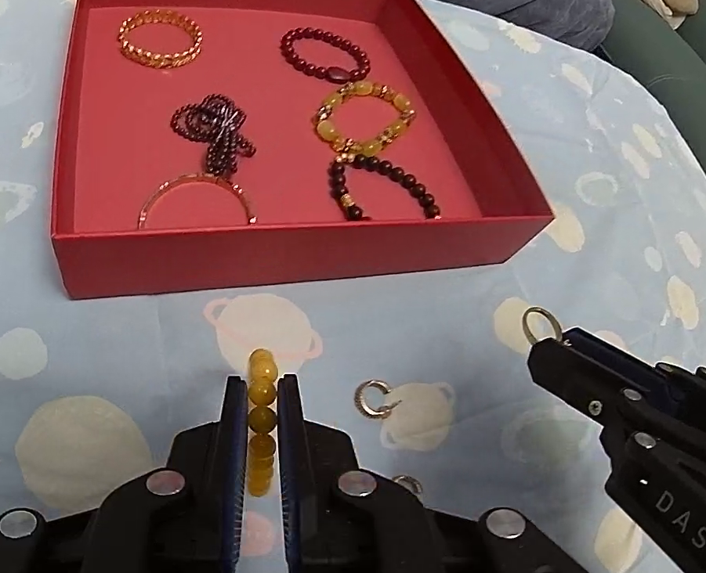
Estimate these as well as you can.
Give me the range from the camera to the spot at <400, 528>. A rough figure will do. Spell it out.

Sixty-five millimetres.

What's the depth of the spot at <510, 203> in this frame? A rough figure will do. Spell it out.

Two hundred seventy-six millimetres.

Which is further off, the spot at <601, 98> or the spot at <552, 527>?

The spot at <601, 98>.

Tell me the distance from the viewpoint to the spot at <416, 419>. A rough figure will do. Spell it out.

Two hundred eighteen millimetres.

So how far away from us is the spot at <23, 269> in this picture? A rough figure will do. Spell it out.

One hundred seventy-seven millimetres.

what depth is the spot at <5, 271> at
A rough figure will do. Spell it out.

One hundred seventy-three millimetres.

Distance of the spot at <510, 203> relative to the spot at <601, 98>? A rough figure will do. Spell it out.

Three hundred forty-six millimetres.

What is the distance between the spot at <400, 528> and the spot at <416, 419>, measured point to point? A rough figure will do. Spell it out.

One hundred fifty-eight millimetres.

